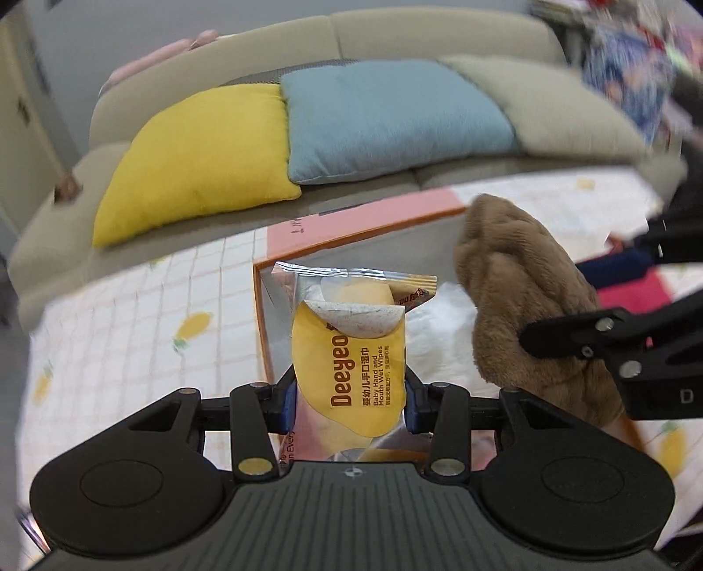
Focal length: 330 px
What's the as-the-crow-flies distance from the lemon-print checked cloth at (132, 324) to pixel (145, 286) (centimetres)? 7.1 cm
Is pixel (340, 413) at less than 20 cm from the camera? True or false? True
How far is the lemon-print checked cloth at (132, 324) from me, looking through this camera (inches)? 15.4 in
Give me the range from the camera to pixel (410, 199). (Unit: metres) 0.480 m
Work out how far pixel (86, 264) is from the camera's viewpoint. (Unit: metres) 0.525 m
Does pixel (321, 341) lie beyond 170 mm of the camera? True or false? False
